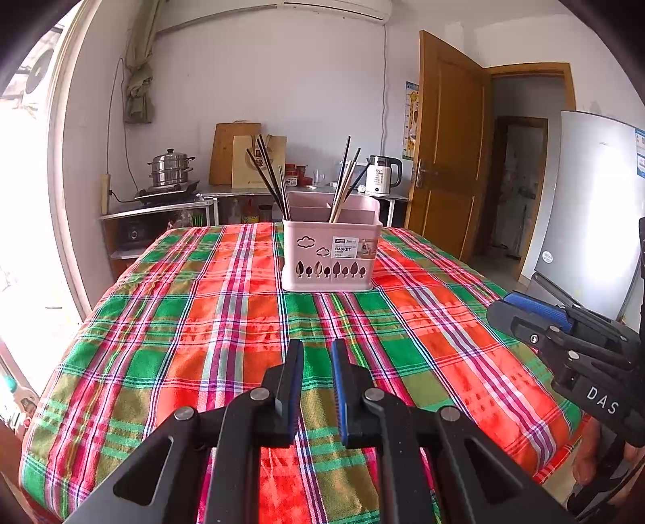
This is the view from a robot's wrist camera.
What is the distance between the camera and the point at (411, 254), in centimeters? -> Roughly 57 cm
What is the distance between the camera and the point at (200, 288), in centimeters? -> Roughly 36 cm
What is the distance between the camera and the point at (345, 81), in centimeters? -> Roughly 134 cm
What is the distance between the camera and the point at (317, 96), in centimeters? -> Roughly 138 cm
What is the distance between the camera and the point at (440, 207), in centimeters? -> Roughly 152 cm
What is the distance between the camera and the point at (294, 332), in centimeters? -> Roughly 30 cm
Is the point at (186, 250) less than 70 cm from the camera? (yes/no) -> Yes
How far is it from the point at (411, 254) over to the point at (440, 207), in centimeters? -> Roughly 122 cm
